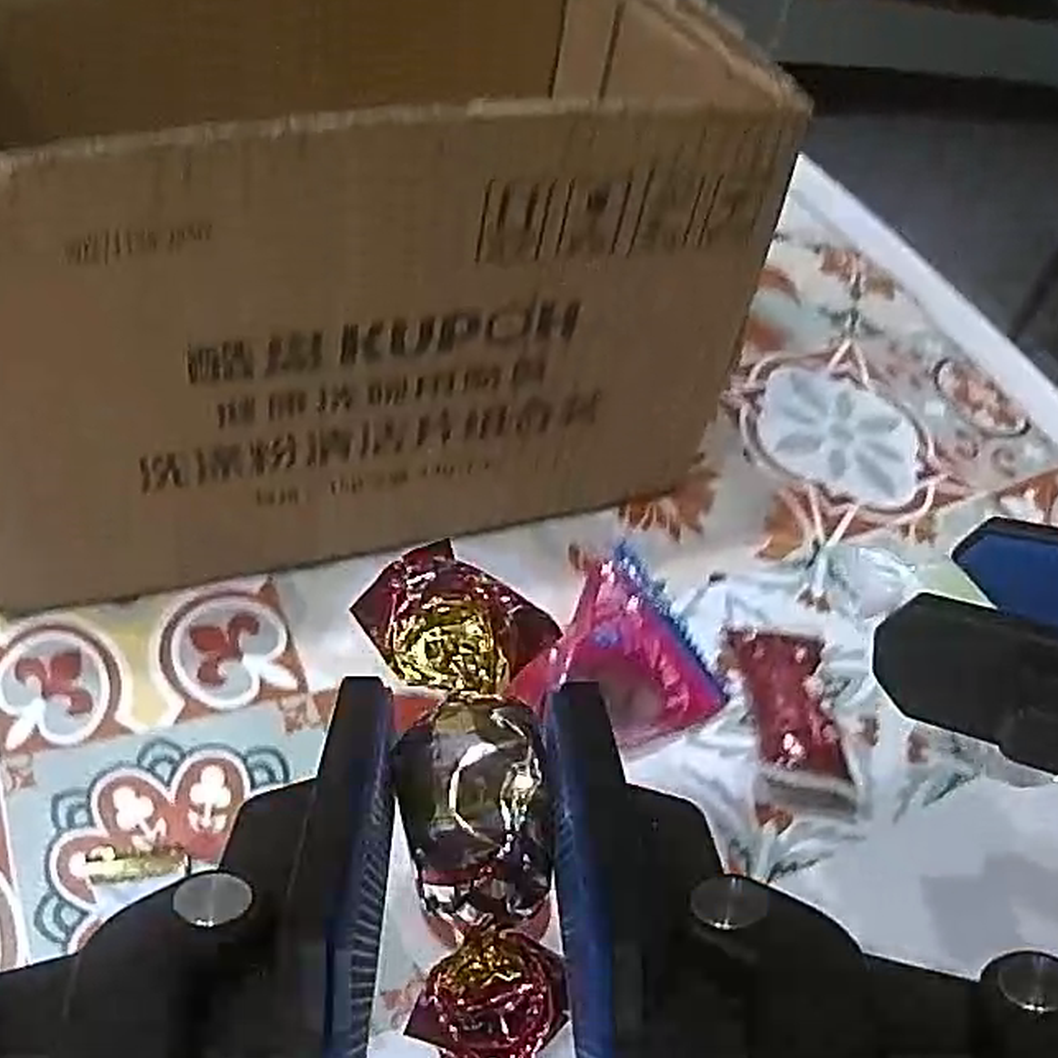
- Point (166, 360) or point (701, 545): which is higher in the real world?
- point (166, 360)
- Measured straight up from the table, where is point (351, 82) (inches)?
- 3.7 inches
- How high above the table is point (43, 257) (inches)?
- 5.0 inches
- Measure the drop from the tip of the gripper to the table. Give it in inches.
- 5.1 inches
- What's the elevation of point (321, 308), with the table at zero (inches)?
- 4.0 inches
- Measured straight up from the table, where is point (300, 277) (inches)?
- 4.4 inches
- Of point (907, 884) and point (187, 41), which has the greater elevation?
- point (187, 41)
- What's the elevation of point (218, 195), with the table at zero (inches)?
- 5.3 inches
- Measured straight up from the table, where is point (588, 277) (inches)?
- 4.0 inches
